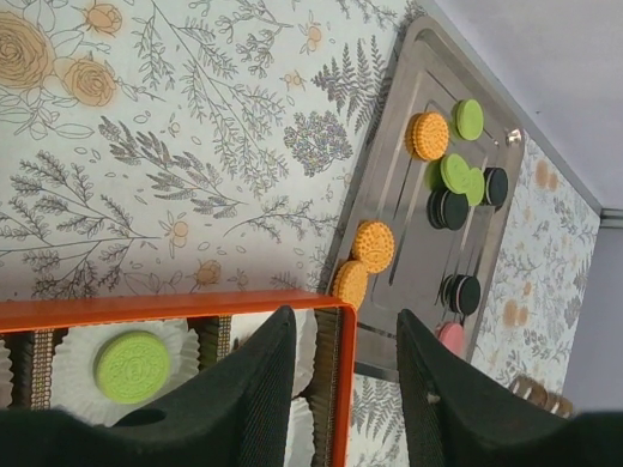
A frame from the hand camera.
If the orange cookie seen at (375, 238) had been mistakenly moved to exactly where the paper cup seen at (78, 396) is, which way would it need to go back in the image, right or left?
Right.
Compared with the spot now at the image centre, does the paper cup slip out of the picture earlier or later when the camera turns right?
Earlier.
Which wording, farther from or closer to, turns 'the paper cup is ___ the lens than the orange cookie' into a correct statement?
Closer to.
In pixel coordinates where y counts downward from the top row, which of the orange cookie or the paper cup has the larger y value?
The paper cup.
If they were exactly equal in size, which would fill less of the frame: the orange cookie or the paper cup?
The orange cookie.
